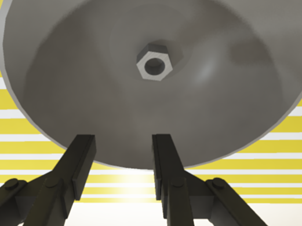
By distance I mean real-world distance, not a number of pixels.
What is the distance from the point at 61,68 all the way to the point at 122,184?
0.249 m

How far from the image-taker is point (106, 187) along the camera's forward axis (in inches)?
13.82

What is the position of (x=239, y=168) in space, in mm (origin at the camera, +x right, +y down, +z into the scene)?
(129, 80, 313)

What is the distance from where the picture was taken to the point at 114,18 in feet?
0.471

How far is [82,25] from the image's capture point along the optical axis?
137mm

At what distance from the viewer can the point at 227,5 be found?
5.05 inches

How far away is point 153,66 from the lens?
0.176m

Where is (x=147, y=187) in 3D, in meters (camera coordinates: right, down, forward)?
(-0.007, 0.125, 0.353)

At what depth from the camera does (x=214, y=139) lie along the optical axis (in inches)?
6.90

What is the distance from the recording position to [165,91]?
7.60 inches

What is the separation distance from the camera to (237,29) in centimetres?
13.9

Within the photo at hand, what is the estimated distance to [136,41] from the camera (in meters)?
0.159

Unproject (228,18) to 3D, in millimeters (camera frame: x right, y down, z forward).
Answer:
(52, -64, 137)

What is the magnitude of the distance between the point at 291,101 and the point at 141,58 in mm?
102
